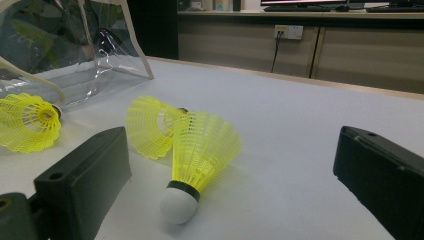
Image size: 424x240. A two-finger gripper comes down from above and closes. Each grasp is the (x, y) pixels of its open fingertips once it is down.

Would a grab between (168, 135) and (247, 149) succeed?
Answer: Yes

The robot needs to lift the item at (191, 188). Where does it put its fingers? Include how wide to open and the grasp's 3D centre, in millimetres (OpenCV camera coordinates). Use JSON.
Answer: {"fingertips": [[161, 145], [253, 144]], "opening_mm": 81, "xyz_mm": [-4, 22, 192]}

